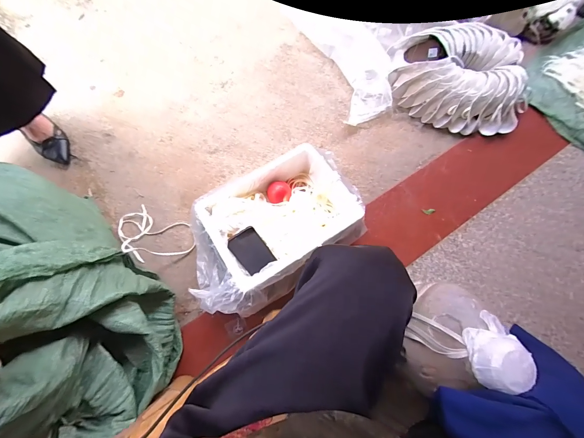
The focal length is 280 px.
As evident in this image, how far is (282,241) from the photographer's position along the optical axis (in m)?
0.699

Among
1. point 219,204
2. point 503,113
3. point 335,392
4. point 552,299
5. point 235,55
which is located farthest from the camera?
point 235,55

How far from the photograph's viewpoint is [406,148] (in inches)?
37.02

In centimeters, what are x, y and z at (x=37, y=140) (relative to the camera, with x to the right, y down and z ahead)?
(-76.8, -23.6, 83.7)

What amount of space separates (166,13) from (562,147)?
1.549 meters

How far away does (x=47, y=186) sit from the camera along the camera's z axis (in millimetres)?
582

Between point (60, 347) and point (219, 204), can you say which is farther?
point (219, 204)

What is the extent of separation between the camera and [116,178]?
86.1 cm

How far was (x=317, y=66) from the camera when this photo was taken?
104.2cm

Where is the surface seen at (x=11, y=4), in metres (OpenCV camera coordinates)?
(-1.029, -0.786, 1.017)

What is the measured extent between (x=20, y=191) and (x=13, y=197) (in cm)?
1.8

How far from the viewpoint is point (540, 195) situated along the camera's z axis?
91.2 centimetres

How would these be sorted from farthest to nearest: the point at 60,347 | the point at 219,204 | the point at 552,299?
the point at 552,299 > the point at 219,204 > the point at 60,347

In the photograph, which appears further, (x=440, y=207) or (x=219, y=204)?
(x=440, y=207)

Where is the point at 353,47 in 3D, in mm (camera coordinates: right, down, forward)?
(224, -626, 1010)

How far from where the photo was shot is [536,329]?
770 millimetres

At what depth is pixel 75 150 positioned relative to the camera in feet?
2.916

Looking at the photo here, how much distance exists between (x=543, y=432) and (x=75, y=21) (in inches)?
63.51

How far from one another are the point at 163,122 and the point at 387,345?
0.938m

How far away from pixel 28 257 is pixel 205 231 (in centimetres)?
30.5

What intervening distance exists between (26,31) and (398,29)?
1376 mm

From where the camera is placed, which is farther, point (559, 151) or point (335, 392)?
point (559, 151)

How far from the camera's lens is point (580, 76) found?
1.037 metres
